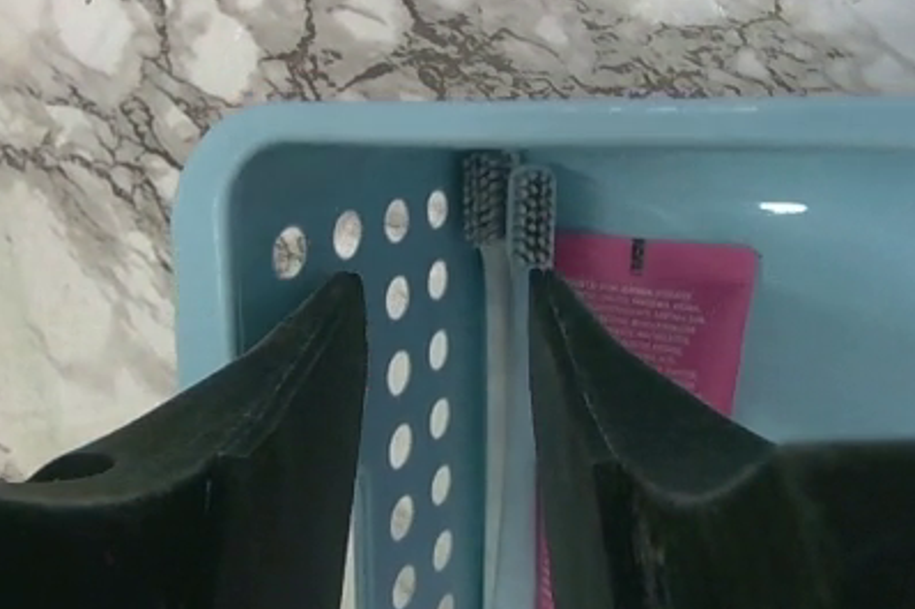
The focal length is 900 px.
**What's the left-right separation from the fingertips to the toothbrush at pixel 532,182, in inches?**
It comes to 0.7 inches to the right.

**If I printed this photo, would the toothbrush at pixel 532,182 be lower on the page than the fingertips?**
No.

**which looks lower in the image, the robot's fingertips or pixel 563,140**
The robot's fingertips are lower in the image.

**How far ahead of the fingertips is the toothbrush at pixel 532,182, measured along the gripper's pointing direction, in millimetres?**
Close to 39 millimetres.

